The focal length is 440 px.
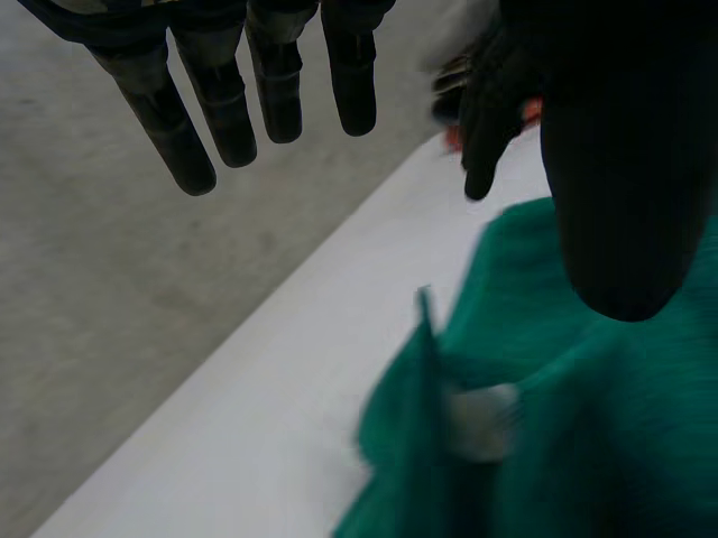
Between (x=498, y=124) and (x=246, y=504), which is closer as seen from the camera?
(x=498, y=124)

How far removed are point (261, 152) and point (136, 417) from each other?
1.519 ft

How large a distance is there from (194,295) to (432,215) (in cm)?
39.0

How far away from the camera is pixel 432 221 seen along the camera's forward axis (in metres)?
0.527

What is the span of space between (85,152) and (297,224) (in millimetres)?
338

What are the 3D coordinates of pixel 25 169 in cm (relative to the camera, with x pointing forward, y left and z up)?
(57.8, 44.3, 13.7)

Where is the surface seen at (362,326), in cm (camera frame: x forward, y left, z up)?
(41.9, -0.3, -5.1)

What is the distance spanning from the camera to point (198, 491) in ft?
1.206

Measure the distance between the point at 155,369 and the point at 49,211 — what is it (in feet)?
0.857

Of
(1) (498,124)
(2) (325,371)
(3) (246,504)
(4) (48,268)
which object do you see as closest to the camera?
(1) (498,124)

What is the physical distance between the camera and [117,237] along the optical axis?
63.2cm

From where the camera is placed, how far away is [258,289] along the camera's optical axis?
0.744 meters

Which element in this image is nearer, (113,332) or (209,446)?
(209,446)

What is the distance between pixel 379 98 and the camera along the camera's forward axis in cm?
91.6

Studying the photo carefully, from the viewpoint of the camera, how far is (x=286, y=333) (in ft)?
1.769

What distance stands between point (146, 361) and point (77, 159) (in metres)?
0.302

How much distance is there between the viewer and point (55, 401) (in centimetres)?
57.8

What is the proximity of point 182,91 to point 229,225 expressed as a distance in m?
0.222

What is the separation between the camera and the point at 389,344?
0.363 m

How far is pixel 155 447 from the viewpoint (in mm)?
515

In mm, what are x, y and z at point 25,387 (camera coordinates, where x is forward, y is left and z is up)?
(562, 432, -148)

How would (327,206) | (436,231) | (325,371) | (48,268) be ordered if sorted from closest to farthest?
(325,371)
(436,231)
(48,268)
(327,206)
